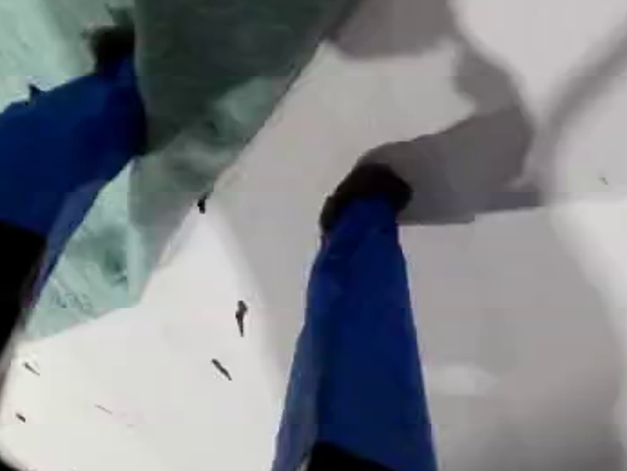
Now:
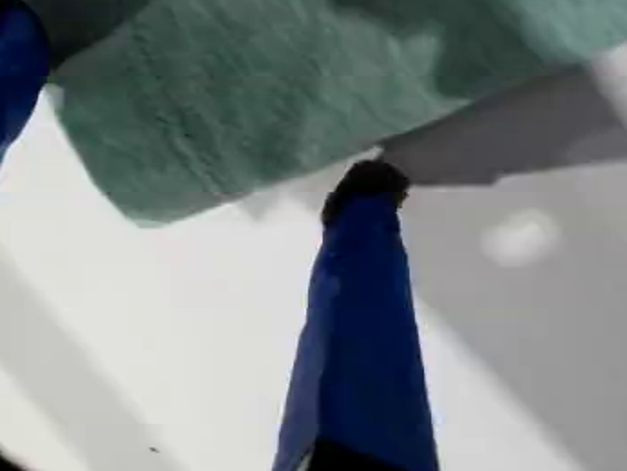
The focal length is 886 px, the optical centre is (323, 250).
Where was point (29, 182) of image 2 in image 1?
out of view
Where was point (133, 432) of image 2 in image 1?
out of view
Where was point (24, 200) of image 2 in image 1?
out of view
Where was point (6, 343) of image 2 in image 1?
out of view
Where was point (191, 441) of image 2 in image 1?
out of view
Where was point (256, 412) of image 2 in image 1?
out of view
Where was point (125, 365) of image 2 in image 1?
out of view
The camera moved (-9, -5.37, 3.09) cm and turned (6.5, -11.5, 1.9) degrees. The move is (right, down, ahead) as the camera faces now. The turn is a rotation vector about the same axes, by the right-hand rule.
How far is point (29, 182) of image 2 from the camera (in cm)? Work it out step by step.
Same point in image 1: out of view, so can't triangulate
Estimated depth ≈ 19.1 cm
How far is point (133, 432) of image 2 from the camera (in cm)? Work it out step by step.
Same point in image 1: out of view, so can't triangulate
Estimated depth ≈ 22.5 cm
